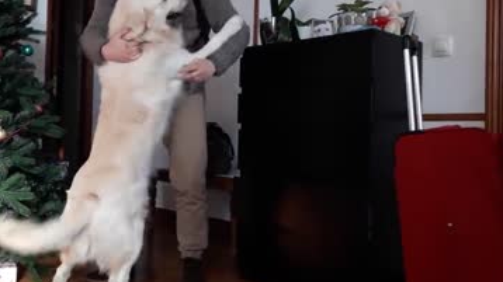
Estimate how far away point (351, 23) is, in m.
2.087
